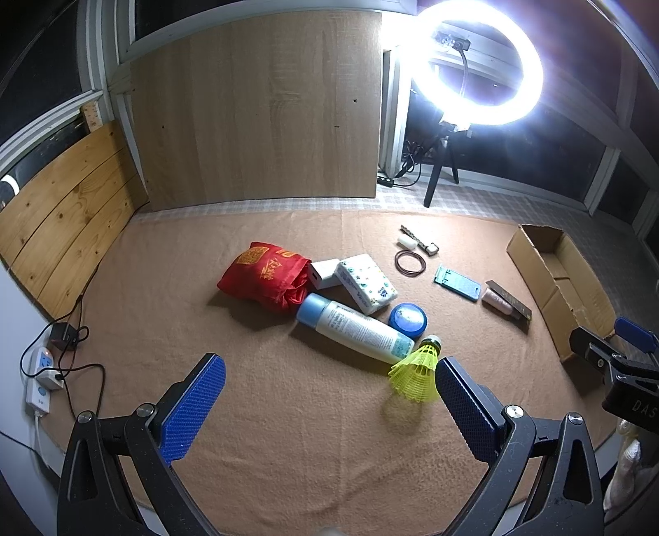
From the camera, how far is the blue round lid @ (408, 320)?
310 millimeters
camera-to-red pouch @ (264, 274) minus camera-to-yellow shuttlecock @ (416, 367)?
71 millimeters
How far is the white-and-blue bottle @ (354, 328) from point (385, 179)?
410 millimeters
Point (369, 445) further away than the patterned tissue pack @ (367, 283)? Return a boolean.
false
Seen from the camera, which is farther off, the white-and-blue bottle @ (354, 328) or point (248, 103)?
point (248, 103)
